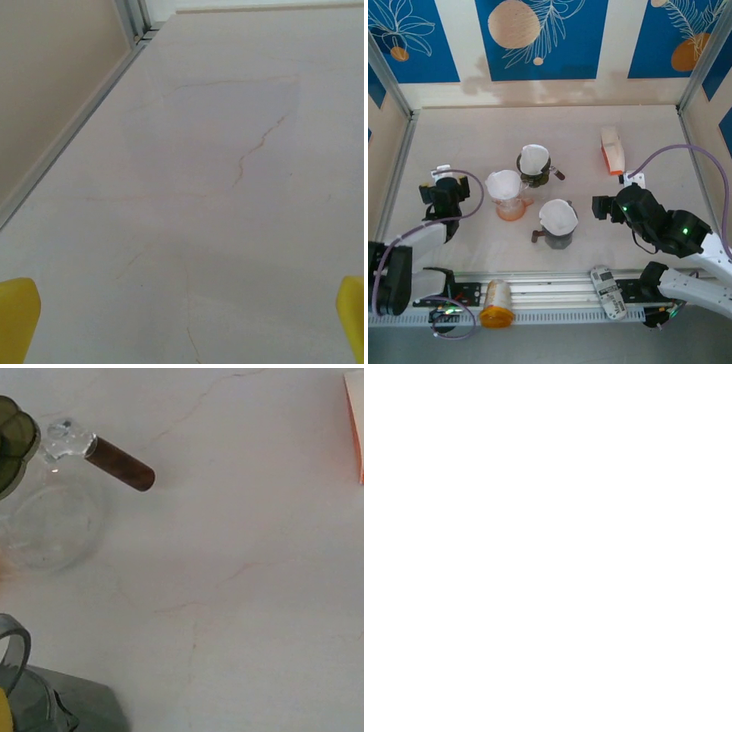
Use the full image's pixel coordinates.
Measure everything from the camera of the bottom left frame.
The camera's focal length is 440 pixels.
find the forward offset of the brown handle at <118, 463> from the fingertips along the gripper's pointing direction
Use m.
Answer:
around 0.261 m
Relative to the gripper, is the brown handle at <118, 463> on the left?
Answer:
yes
